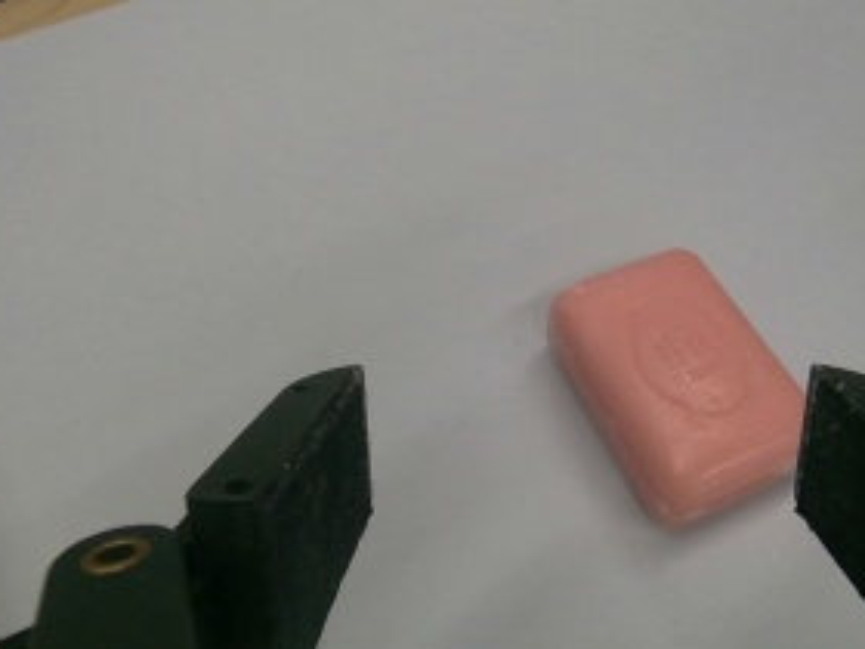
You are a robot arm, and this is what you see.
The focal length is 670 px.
Can the hand, opened 7cm, get around the pink soap bar?
yes
Work out how long the pink soap bar is.
In the real world, the longest dimension of the pink soap bar is about 8cm.
